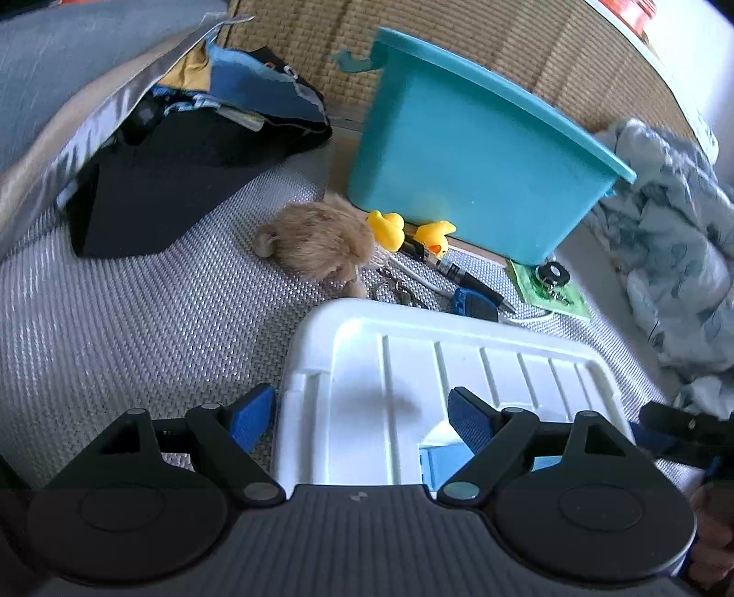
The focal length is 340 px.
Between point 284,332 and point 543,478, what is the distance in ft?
0.504

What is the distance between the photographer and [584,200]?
25.8 cm

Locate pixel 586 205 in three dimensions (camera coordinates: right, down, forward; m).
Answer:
(0.211, -0.096, 0.263)

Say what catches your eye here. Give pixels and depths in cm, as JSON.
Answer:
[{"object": "woven grey mat", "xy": [138, 331], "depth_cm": 15.4}, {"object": "furry brown toy", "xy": [321, 244], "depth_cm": 19.5}, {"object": "dark pen", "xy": [464, 276], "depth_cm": 26.5}, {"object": "blue fob", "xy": [473, 303], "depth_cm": 24.3}, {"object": "teal bin", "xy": [468, 152], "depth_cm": 23.9}]

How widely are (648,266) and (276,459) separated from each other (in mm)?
544

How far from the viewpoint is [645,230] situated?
0.361m

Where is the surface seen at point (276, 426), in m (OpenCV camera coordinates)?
(-0.037, 0.051, 0.140)

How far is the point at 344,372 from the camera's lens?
0.545ft

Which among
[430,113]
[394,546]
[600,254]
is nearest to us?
[394,546]

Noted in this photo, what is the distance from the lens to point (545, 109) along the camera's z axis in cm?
19.2

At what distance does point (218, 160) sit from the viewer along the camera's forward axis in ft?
0.836

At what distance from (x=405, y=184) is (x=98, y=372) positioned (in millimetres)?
254

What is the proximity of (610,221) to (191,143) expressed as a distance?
56.1cm

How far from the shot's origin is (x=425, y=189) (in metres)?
0.271

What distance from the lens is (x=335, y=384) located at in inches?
6.31

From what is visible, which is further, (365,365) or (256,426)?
(365,365)

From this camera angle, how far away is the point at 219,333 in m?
0.172
